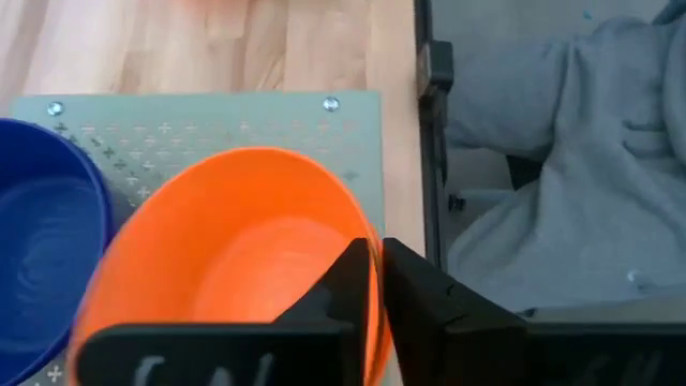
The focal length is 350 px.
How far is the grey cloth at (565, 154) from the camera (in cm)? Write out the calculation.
Real span ≈ 45.2 cm
Edge pixels: (565, 38), (565, 308)
Apparent span = 308 − 38 = 270 px
Distance from the camera = focal length × real span ÷ apparent span = 350 × 45.2 ÷ 270 = 58.6 cm
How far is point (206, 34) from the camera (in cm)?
40.5
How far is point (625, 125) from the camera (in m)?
0.540
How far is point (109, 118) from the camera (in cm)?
20.9
